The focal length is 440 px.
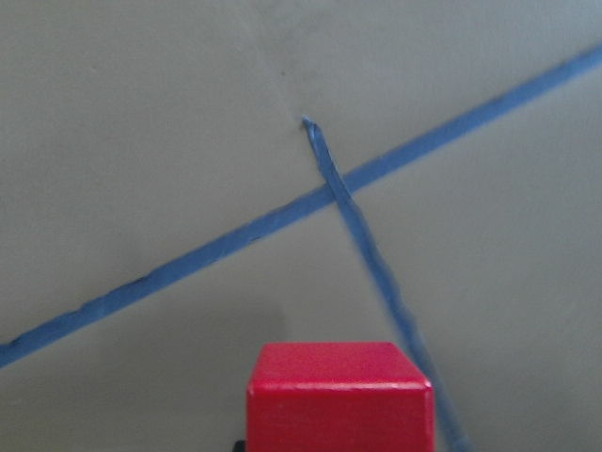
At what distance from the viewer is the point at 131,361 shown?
0.200 meters

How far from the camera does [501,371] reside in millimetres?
212

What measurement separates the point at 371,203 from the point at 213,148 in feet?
0.265

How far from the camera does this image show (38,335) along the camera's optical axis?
0.198 m

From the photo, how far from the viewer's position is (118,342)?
0.657 ft

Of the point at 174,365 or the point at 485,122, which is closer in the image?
the point at 174,365

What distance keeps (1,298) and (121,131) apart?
9.3cm

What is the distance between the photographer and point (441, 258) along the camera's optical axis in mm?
215

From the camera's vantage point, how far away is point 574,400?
214mm

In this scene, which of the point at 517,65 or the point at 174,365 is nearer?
the point at 174,365

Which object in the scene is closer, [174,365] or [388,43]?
[174,365]

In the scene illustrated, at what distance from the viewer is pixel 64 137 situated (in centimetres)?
20.5

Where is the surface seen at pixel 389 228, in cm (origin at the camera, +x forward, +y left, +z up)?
(21.4, -4.3, 0.0)

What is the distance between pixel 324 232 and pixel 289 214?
1.9 cm

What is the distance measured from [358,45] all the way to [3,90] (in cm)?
17.2

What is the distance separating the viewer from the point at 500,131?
0.729 ft

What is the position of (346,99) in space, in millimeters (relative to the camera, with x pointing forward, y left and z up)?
(217, -22, 64)

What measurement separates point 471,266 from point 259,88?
0.136m

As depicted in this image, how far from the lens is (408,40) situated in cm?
22.2

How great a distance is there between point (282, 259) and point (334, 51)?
4.20 inches

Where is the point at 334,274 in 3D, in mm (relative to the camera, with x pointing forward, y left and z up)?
(210, -16, -22)
